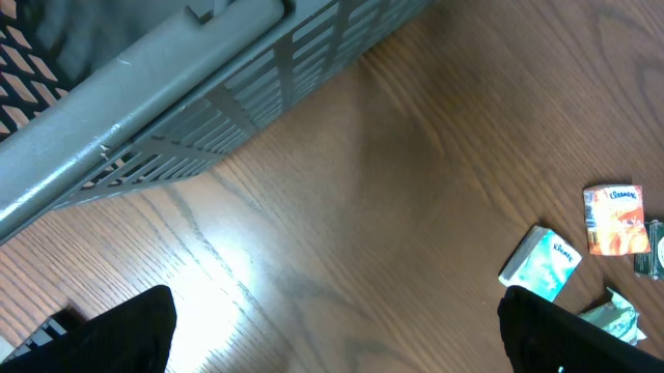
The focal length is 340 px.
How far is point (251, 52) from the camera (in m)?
0.088
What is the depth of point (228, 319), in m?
0.348
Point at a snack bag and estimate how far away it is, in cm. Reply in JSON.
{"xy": [614, 201], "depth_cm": 35.3}
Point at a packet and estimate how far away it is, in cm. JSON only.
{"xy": [614, 316], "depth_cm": 35.6}
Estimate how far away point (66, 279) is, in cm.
33.6
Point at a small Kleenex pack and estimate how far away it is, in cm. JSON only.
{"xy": [545, 260], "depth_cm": 34.7}
